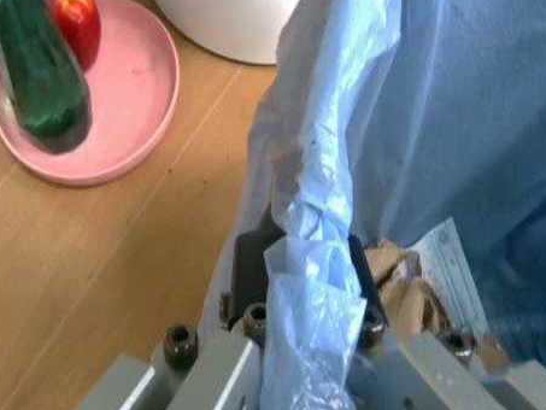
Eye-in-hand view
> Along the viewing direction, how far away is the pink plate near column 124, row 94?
46.6 centimeters
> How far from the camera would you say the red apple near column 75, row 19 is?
41.9 centimeters
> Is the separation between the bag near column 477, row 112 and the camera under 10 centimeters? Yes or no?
no
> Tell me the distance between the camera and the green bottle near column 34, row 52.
35.7 centimeters
